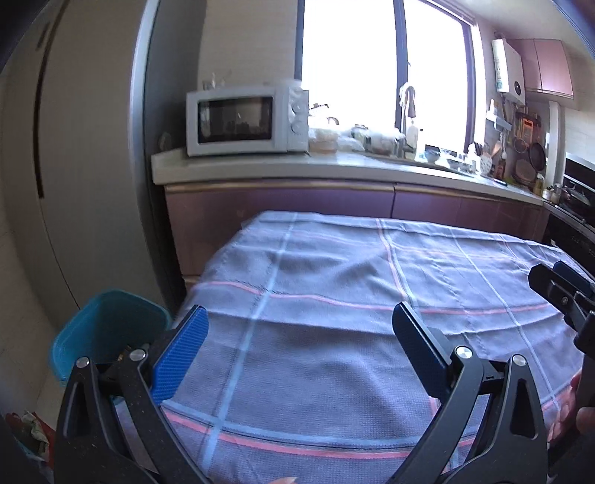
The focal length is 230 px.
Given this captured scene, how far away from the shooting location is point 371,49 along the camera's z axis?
99.0 cm

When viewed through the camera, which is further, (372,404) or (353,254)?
(353,254)

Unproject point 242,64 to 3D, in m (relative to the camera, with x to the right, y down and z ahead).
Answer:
(-0.289, -0.888, 0.874)

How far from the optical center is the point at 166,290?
66.7 centimetres

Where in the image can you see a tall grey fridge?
[74, 149]

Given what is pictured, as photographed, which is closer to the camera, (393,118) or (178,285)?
(178,285)

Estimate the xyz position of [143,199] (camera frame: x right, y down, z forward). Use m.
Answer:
(-0.442, -0.116, 0.531)

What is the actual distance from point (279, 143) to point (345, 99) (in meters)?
0.69

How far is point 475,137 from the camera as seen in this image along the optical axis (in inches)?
50.16

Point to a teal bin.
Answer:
[108, 328]

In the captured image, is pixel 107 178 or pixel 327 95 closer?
pixel 107 178

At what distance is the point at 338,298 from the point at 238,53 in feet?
4.02

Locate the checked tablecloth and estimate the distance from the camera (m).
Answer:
(353,298), 0.247 m

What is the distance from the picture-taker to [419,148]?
1149 millimetres

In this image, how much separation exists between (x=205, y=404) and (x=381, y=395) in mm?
134

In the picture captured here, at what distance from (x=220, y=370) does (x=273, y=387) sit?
45 millimetres

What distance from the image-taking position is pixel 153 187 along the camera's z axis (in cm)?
57.0

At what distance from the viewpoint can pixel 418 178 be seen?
2.241 ft

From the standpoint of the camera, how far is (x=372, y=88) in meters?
1.11

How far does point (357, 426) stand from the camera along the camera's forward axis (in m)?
0.12
